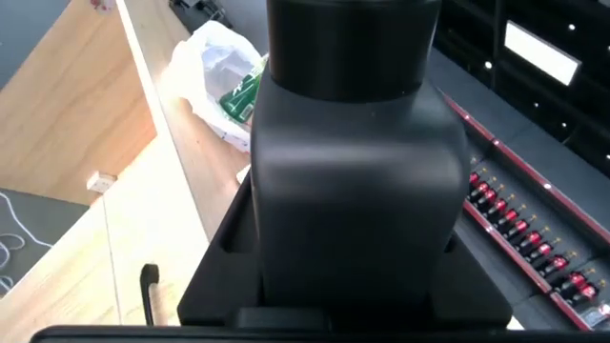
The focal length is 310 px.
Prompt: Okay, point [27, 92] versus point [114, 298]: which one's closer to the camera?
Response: point [114, 298]

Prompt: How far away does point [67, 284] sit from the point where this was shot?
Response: about 40 centimeters

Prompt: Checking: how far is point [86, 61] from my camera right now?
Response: about 104 centimeters

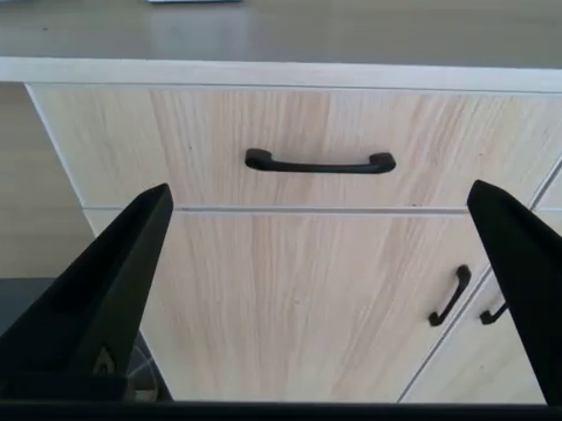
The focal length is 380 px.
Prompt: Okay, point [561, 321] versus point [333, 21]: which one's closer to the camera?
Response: point [561, 321]

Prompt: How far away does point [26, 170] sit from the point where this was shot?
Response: about 104 centimeters

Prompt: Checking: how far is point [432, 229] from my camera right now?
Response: about 43 centimeters

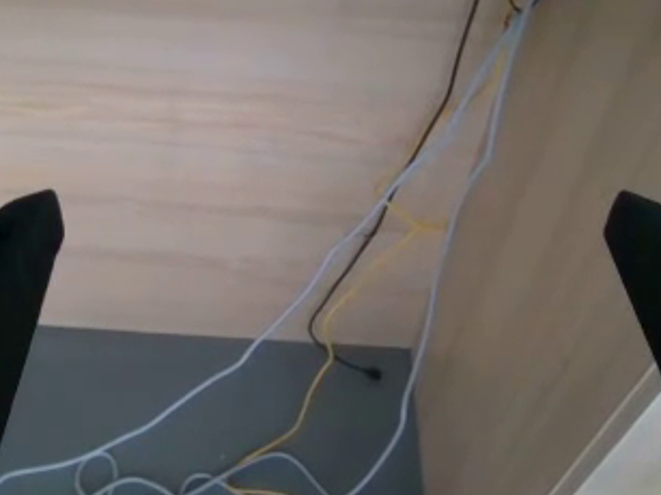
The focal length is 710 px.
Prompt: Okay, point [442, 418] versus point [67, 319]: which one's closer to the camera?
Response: point [442, 418]

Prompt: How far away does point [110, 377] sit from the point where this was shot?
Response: about 124 centimeters

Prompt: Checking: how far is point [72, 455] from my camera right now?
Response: about 115 centimeters

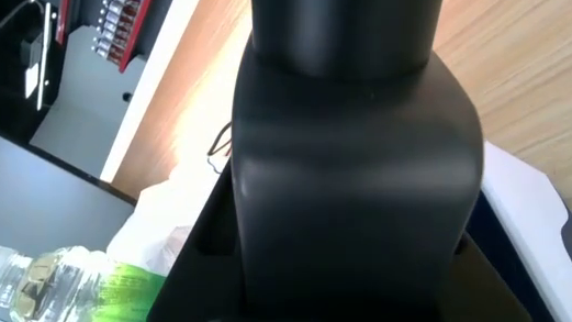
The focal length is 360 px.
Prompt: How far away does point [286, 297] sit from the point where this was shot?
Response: about 7 centimeters

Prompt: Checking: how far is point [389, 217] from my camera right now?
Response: about 5 centimeters

